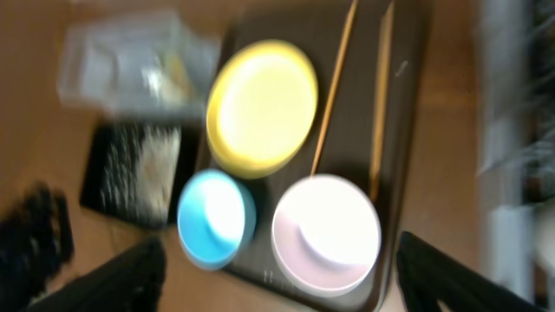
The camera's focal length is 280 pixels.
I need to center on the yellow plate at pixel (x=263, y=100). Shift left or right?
Left.

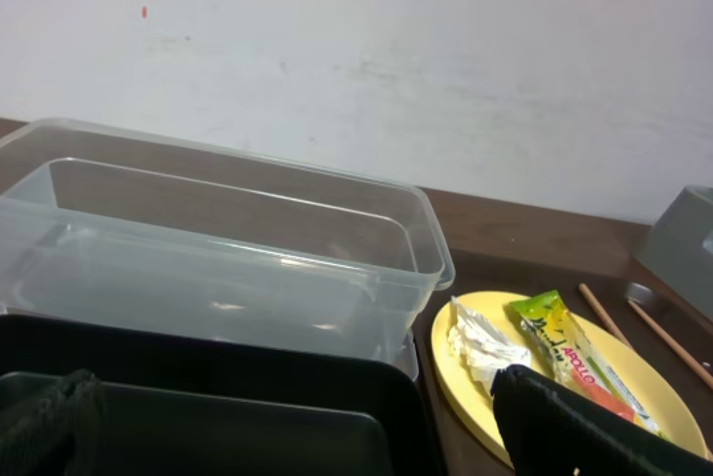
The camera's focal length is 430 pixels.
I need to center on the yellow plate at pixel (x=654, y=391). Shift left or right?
Right.

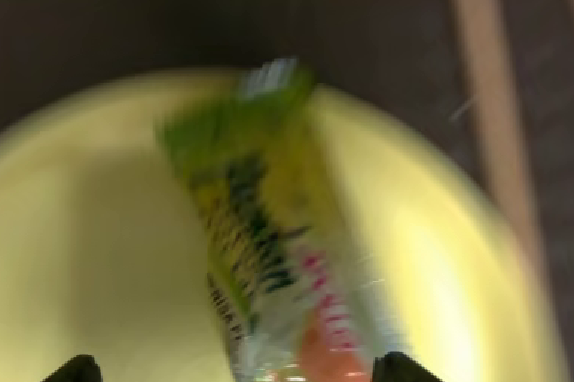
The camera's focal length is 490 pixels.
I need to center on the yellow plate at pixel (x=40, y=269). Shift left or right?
Left.

